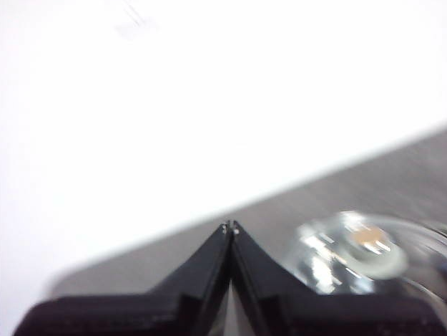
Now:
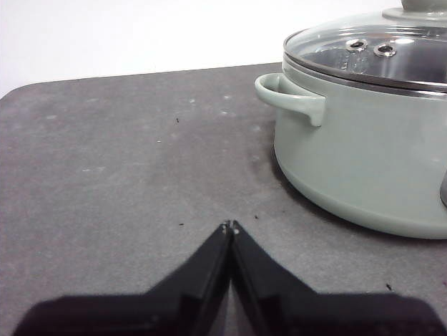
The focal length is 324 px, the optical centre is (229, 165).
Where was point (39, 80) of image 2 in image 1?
[67, 267]
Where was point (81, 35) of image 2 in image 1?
[97, 223]
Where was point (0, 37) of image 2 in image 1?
[29, 244]
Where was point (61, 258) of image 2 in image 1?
out of view
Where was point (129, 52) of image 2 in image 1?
[138, 223]
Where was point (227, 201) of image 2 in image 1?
out of view
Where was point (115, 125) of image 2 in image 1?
hidden
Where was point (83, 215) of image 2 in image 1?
out of view
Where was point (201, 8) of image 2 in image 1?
[191, 175]
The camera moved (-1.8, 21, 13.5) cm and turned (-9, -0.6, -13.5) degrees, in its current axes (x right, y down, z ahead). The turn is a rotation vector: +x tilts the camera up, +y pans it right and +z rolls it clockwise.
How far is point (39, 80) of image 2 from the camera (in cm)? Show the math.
Match in image 1: (67, 267)
Lens distortion: small
Without the rotation = (67, 267) rotated by (9, 0.6, 13.5) degrees = (63, 175)
Shift in y = 175 - 80 = 95 px
Pixels from centre = 175 - 165 = 10 px
Depth = (focal length * move down - pixels from centre * move ahead) / shift = (324 * 21 - 10 * 13.5) / 95 = (6804 - 135) / 95 = 6669 / 95 = 70.2 cm
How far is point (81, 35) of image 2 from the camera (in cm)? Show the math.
Match in image 1: (97, 223)
Lens distortion: small
Without the rotation = (97, 223) rotated by (9, 0.6, 13.5) degrees = (98, 140)
Shift in y = 140 - 35 = 105 px
Pixels from centre = 140 - 165 = -25 px
Depth = (focal length * move down - pixels from centre * move ahead) / shift = (324 * 21 - (-25) * 13.5) / 105 = (6804 - (-337.5)) / 105 = 7141.5 / 105 = 68.0 cm
